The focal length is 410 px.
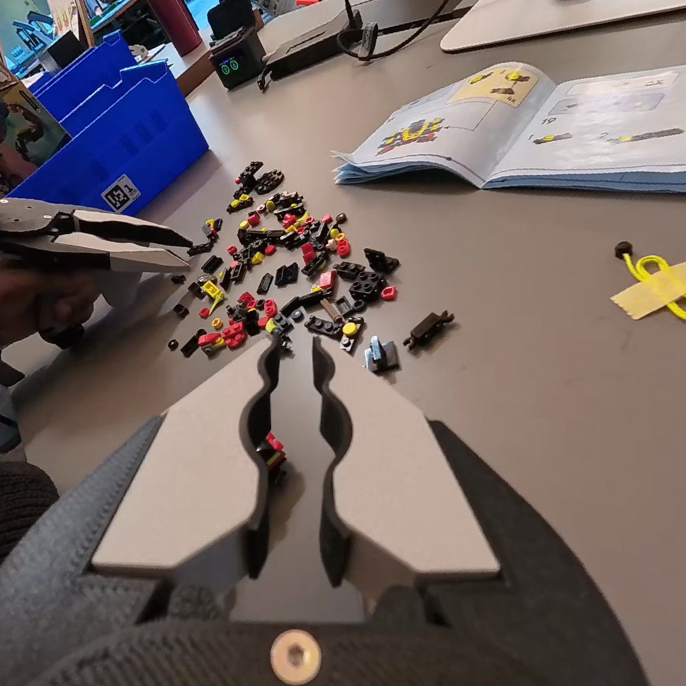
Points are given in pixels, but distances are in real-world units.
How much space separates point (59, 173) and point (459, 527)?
55.0cm

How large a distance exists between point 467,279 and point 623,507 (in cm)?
13.0

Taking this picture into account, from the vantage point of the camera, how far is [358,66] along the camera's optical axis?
19.68 inches

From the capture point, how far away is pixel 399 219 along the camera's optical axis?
293 mm

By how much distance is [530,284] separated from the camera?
0.22 m

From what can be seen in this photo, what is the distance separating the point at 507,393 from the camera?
0.606 ft

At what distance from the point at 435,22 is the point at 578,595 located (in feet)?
1.89

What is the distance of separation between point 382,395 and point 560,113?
0.875 ft

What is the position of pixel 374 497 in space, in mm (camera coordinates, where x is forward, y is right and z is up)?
(74, 6, -29)

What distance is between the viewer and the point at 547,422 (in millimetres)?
171

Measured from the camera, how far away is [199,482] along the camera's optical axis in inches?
2.89

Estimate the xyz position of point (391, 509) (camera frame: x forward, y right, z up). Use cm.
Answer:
(7.2, 0.8, -3.0)

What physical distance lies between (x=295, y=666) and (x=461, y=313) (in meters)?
0.19

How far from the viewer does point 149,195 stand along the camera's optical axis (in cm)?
52.3

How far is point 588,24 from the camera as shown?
13.35 inches

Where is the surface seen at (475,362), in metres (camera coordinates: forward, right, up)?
(0.200, 0.061, -0.011)

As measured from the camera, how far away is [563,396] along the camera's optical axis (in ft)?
0.57

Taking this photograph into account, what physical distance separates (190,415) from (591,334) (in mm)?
171
